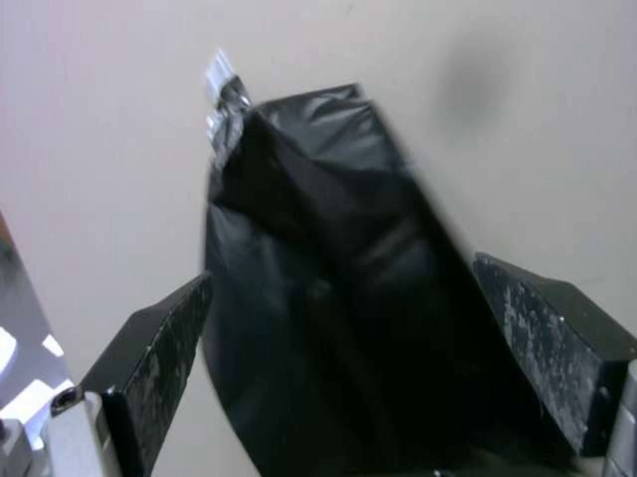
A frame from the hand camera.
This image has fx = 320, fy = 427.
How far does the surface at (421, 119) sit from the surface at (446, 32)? 68 mm
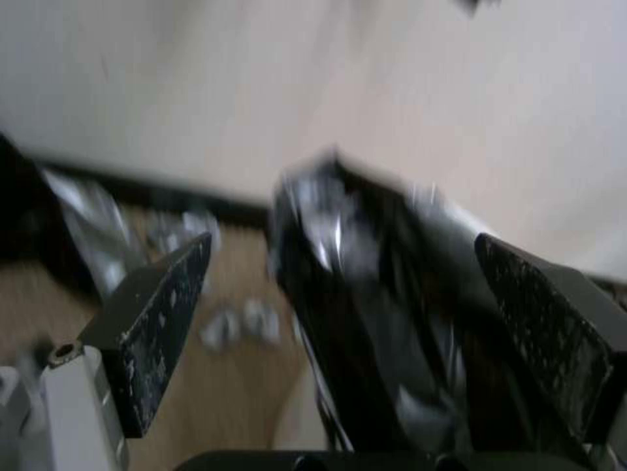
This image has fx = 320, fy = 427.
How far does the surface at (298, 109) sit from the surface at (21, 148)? 356 mm
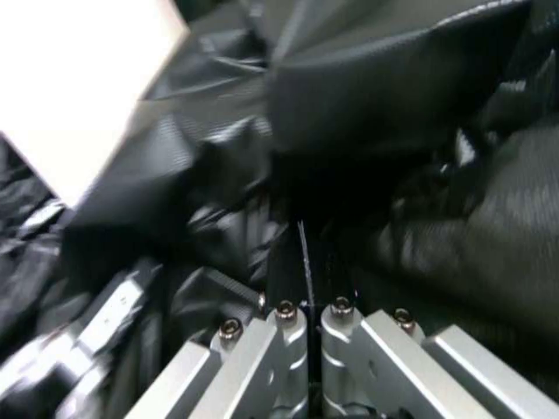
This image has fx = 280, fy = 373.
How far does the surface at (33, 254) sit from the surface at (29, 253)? 6 mm
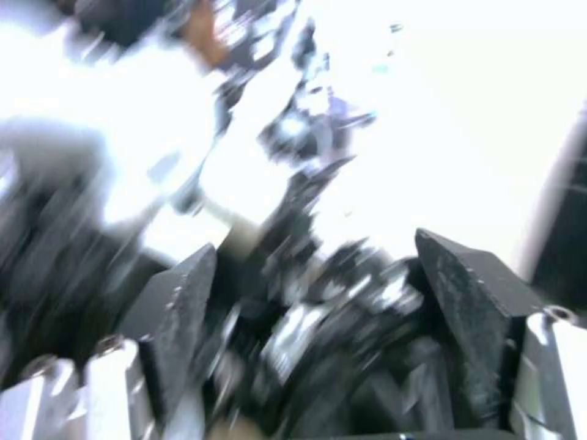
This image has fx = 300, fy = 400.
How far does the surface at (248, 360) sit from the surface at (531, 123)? 570 mm
